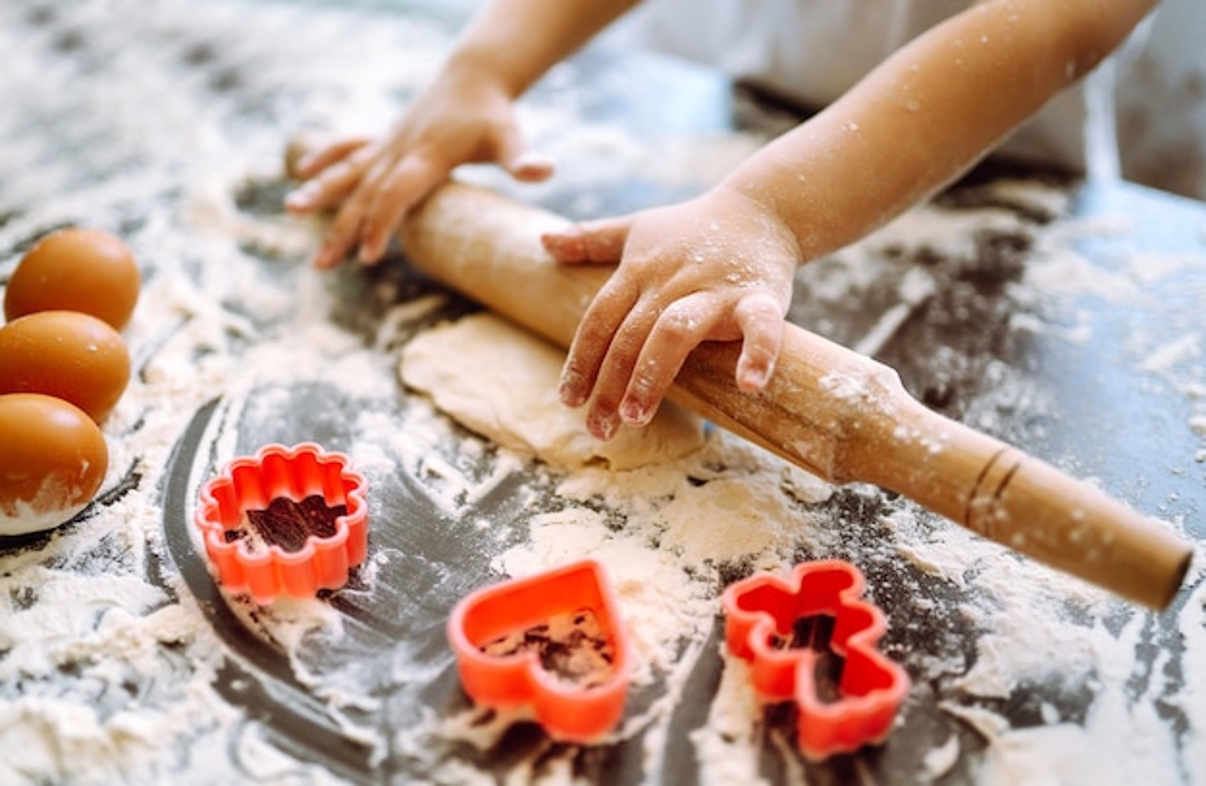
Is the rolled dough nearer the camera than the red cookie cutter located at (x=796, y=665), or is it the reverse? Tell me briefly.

The red cookie cutter, I think.

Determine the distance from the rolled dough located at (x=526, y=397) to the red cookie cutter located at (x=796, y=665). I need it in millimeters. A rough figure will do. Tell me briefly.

Just about 199 mm.

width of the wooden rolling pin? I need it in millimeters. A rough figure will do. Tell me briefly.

roughly 47 mm

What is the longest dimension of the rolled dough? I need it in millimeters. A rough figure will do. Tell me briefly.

Probably 135 mm.

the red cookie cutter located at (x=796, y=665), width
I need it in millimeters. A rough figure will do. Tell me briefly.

Roughly 53 mm.

